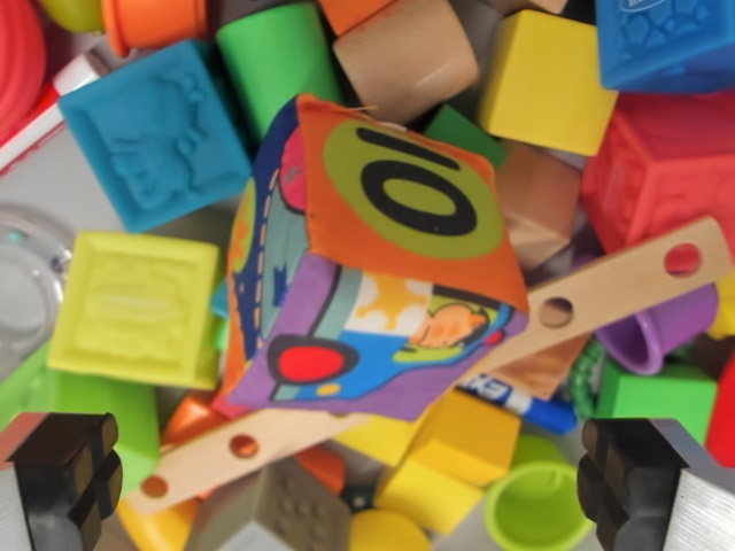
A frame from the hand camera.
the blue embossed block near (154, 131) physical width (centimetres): 5
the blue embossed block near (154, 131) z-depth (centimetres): 22
